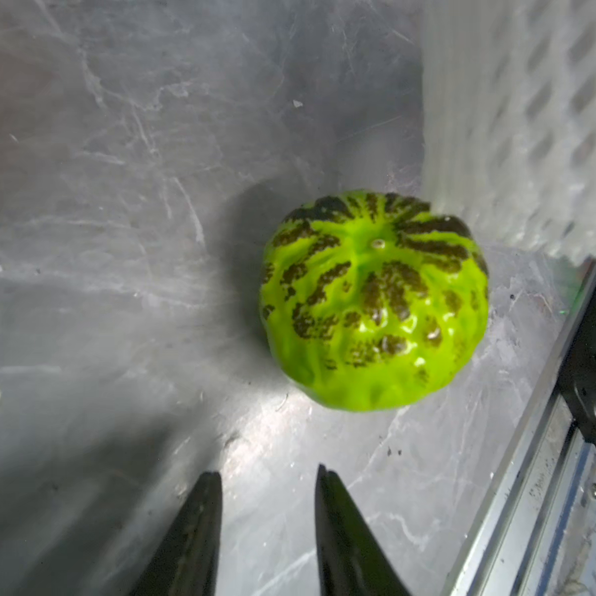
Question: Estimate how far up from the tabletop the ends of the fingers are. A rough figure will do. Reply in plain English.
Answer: I'd estimate 4 cm.

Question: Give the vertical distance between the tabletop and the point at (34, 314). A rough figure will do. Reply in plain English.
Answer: Its height is 0 cm.

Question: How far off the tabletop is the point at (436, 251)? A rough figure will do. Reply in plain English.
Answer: It's 7 cm up.

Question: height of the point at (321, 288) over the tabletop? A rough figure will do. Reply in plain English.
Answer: Its height is 5 cm.

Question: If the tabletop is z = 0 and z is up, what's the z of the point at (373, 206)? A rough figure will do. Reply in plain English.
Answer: It's 5 cm up.

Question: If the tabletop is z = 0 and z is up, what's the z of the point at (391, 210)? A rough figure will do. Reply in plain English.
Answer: It's 6 cm up.

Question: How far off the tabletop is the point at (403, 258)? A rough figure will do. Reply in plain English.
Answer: Its height is 6 cm.

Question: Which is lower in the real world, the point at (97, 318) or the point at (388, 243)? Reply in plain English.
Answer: It's the point at (97, 318).

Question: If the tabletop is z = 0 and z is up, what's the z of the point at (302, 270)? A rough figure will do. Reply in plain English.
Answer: Its height is 4 cm.

